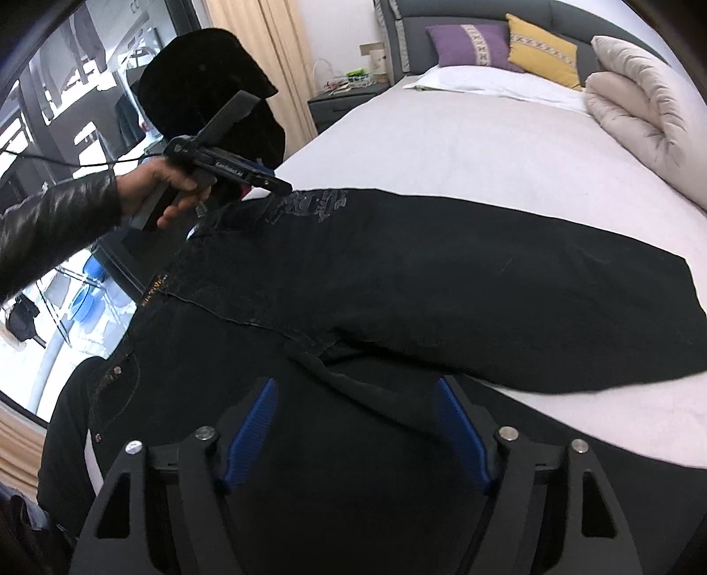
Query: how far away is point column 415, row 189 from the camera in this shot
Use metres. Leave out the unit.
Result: 0.341
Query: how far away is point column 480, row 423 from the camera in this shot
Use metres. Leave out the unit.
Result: 0.081
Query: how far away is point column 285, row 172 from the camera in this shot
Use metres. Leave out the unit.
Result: 0.470
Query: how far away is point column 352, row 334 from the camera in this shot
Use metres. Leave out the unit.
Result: 0.192
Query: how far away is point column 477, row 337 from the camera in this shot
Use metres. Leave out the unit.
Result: 0.176
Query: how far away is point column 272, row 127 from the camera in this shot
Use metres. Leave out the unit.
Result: 1.008
